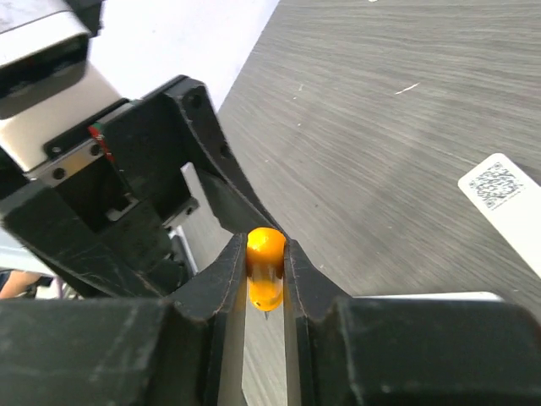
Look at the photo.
[request] Tell me whether the point at column 97, row 40 is closer to the camera than the point at column 73, row 102.
[reply] Nope.
[request] How far into the scene is the point at column 24, row 200, counting from the camera, in millimeters? Roughly is fine.
[reply] About 128 millimeters.
[request] quick q: the point at column 221, row 110 farther from cam than the point at column 45, row 19?
[reply] Yep.
[request] For this image, is the point at column 250, row 200 less than 400 millimeters away from the camera?
[reply] Yep.
[request] How much distance separates the camera from the point at column 281, row 50, in millimeters? Roughly is fine.
[reply] About 572 millimeters.
